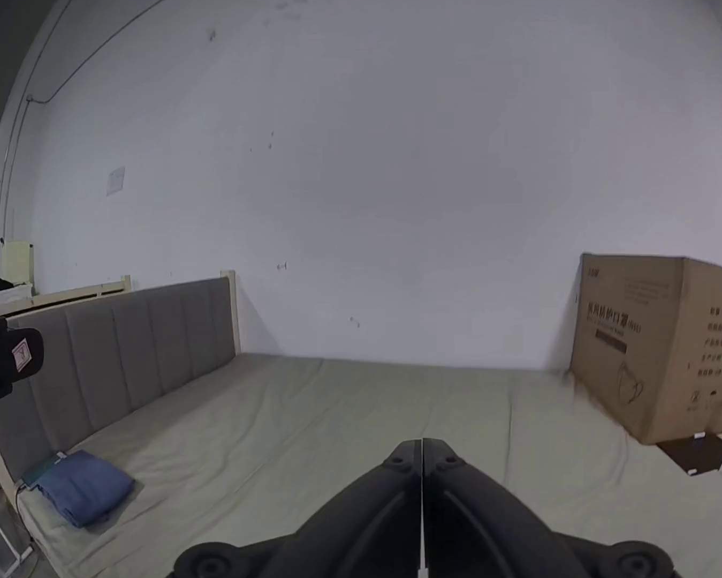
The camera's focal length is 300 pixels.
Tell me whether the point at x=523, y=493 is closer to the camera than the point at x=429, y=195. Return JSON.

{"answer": true}

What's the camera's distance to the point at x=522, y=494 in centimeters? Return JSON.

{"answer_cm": 42.3}

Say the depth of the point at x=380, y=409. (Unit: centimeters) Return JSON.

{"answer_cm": 82.6}

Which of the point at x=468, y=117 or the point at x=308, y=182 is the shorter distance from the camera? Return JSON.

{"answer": "point at x=468, y=117"}

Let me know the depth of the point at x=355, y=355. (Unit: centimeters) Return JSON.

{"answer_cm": 126.6}

